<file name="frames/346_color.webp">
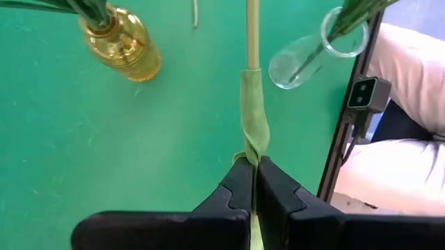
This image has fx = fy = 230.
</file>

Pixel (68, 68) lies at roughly 317 mm from the camera.
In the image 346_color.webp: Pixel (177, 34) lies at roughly 333 mm from the camera.
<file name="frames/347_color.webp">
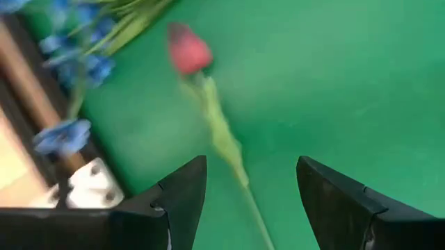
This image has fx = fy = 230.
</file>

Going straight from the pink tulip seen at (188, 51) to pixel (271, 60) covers 80 mm.
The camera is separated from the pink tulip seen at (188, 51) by 212 mm.
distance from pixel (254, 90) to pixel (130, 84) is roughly 131 mm
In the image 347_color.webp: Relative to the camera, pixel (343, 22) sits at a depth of 209 mm.
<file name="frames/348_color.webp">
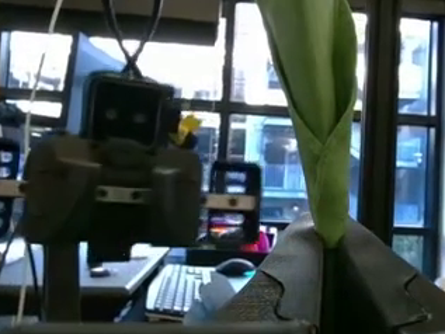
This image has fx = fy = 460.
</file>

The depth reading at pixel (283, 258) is 78 mm.
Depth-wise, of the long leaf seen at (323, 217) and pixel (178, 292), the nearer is the long leaf seen at (323, 217).
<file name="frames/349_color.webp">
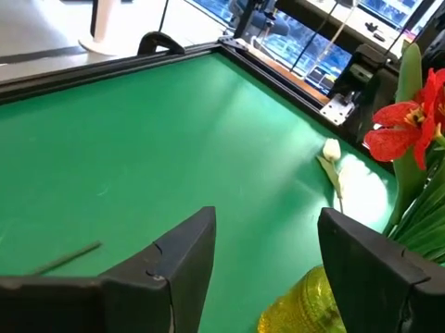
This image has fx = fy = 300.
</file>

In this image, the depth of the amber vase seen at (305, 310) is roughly 236 mm.
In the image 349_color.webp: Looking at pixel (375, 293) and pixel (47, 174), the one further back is pixel (47, 174).
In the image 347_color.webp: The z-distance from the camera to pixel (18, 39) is 232 mm.
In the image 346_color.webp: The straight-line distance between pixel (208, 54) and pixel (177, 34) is 55 mm.
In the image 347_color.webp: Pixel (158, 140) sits 241 mm from the camera.
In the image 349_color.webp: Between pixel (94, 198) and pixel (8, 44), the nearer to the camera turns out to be pixel (94, 198).
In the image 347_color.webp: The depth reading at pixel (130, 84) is 239 mm.
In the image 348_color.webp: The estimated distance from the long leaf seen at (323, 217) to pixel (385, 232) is 452 mm.
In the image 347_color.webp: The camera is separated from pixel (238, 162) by 231 mm.
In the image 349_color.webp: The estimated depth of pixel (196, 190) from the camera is 388 mm.
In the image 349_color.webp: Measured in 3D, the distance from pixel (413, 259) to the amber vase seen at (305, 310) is 196 mm.
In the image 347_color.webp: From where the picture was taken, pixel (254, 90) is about 224 mm away.
